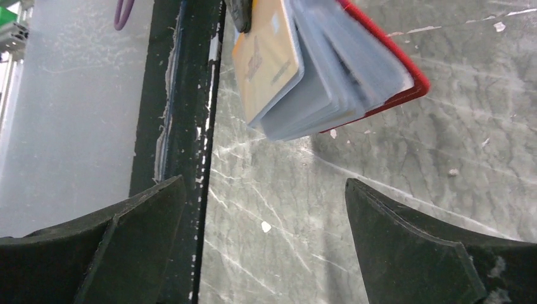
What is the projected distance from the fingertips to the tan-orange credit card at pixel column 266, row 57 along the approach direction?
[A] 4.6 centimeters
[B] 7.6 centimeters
[A] 4.6 centimeters
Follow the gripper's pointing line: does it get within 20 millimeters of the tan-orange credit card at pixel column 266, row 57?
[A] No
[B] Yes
[A] No
